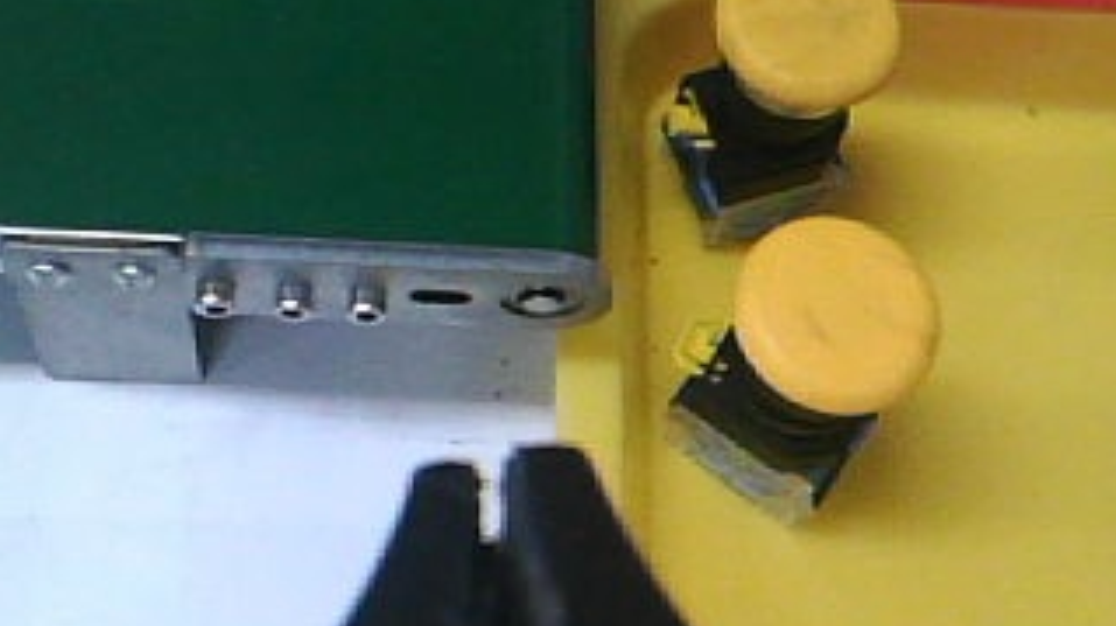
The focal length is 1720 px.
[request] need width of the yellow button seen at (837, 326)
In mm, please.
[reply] 36 mm
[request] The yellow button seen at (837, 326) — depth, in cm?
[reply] 30.9 cm
